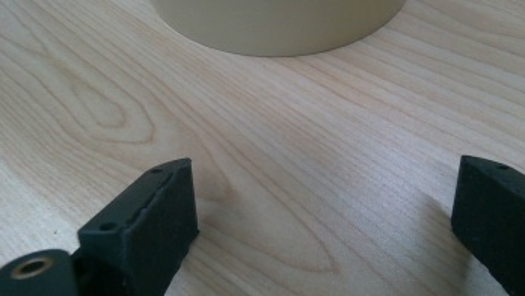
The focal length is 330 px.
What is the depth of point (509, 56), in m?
0.14
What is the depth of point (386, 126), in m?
0.12
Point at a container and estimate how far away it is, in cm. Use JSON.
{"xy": [279, 8], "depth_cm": 11.5}
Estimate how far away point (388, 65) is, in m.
0.13
